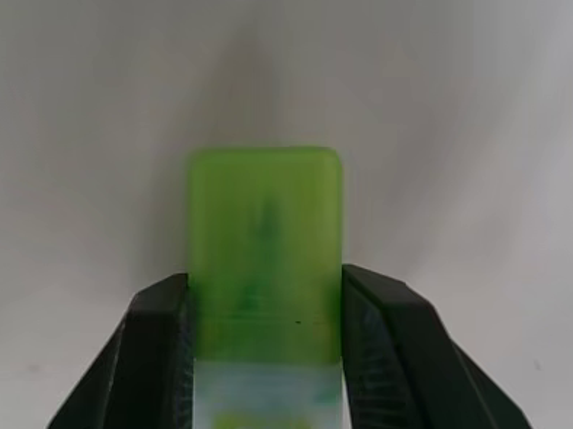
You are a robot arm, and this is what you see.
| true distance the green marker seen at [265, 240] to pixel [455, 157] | 4.2cm |
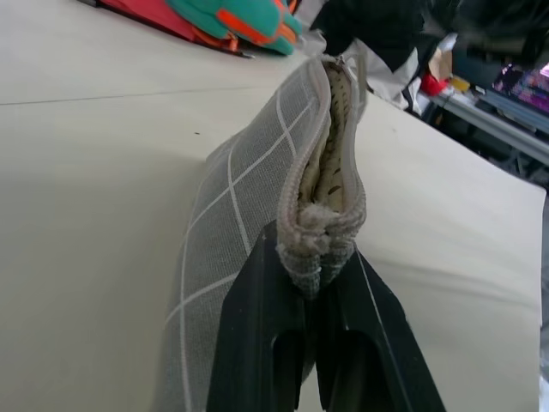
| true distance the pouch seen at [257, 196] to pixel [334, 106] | 4.2cm |
